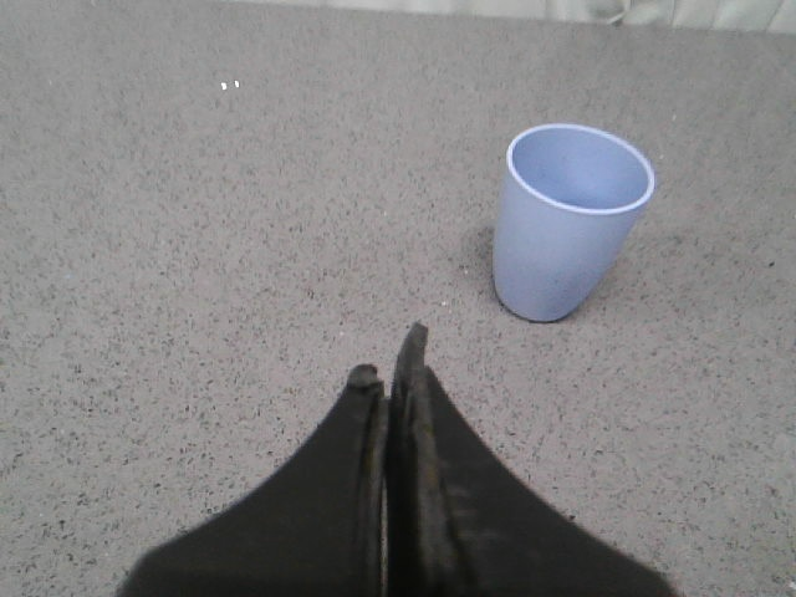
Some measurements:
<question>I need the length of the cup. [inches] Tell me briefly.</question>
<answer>At full length, the cup measures close to 4.6 inches.</answer>
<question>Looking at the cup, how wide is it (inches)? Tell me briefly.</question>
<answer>The width across the cup works out to 2.7 inches.</answer>
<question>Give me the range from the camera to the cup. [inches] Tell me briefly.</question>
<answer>From where the picture was taken, the cup is about 14.8 inches away.</answer>
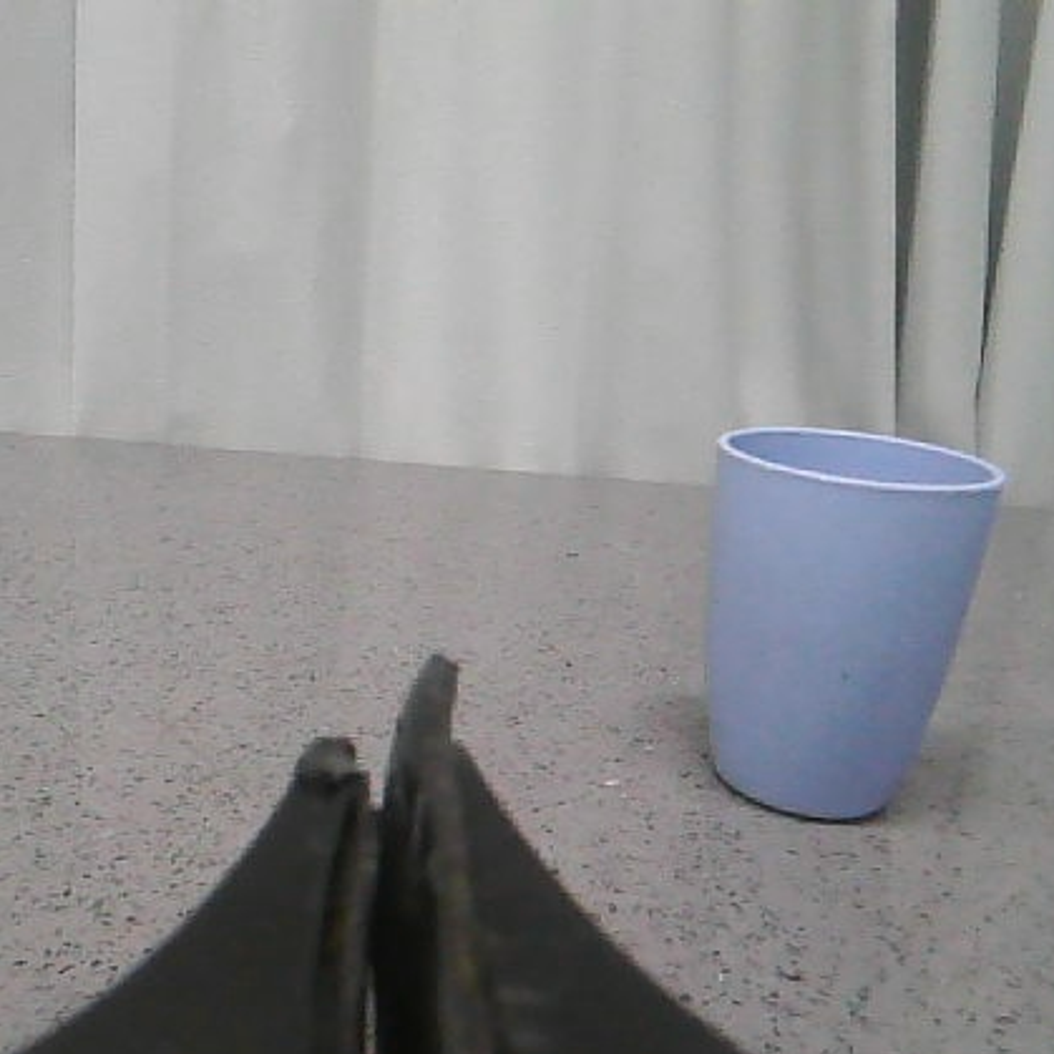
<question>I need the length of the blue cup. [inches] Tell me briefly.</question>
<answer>At full length, the blue cup measures close to 4.8 inches.</answer>
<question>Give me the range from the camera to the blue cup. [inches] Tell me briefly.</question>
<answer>From where the picture was taken, the blue cup is about 13.1 inches away.</answer>
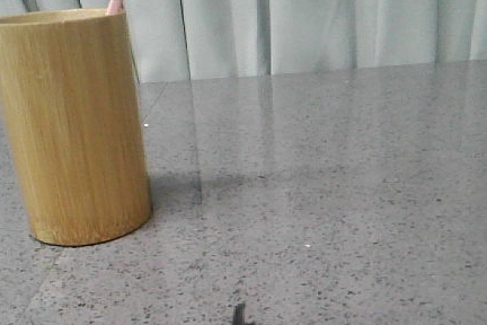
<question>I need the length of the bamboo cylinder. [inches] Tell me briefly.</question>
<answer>At full length, the bamboo cylinder measures close to 5.8 inches.</answer>
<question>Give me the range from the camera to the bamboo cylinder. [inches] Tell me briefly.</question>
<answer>From where the picture was taken, the bamboo cylinder is about 11.6 inches away.</answer>
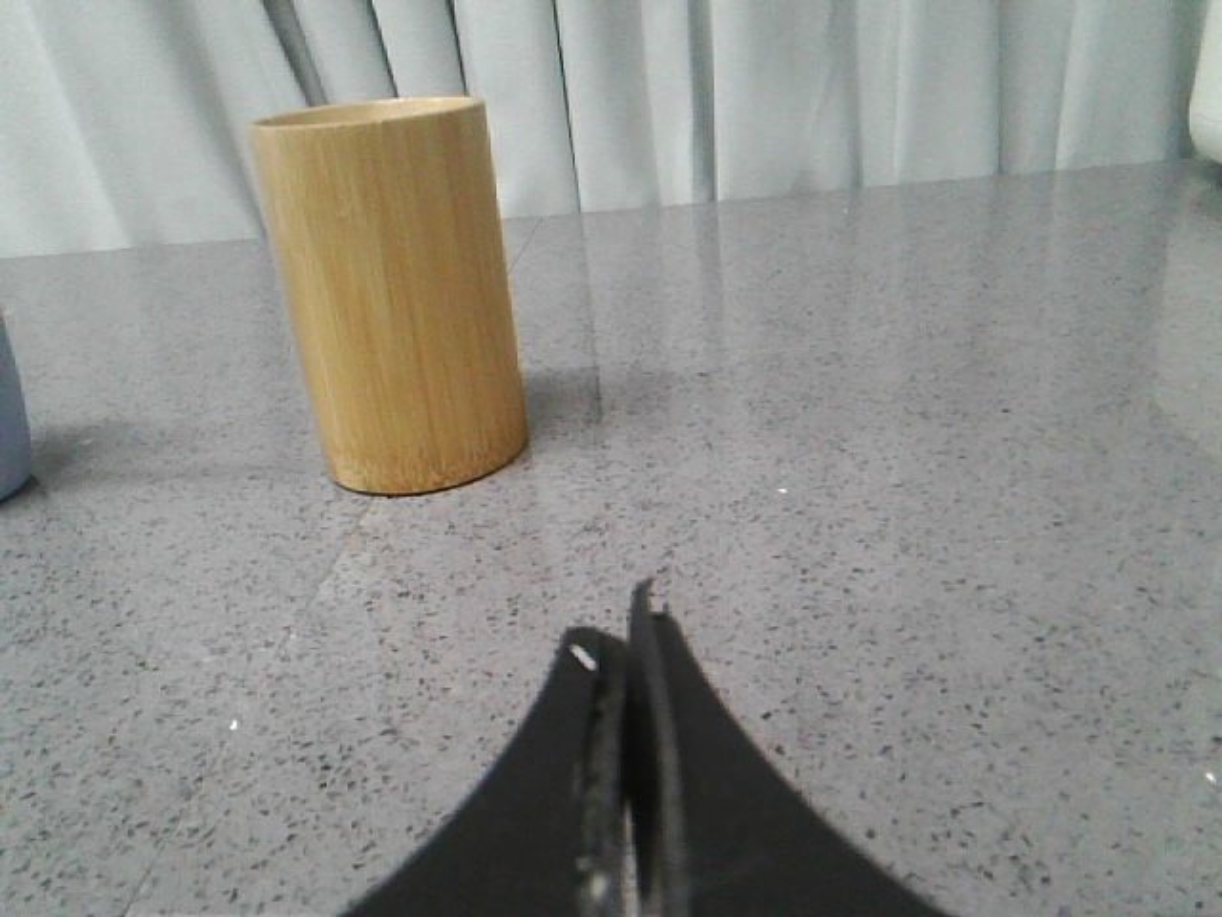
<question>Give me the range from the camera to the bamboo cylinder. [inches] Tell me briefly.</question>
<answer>From where the picture was taken, the bamboo cylinder is about 11.8 inches away.</answer>
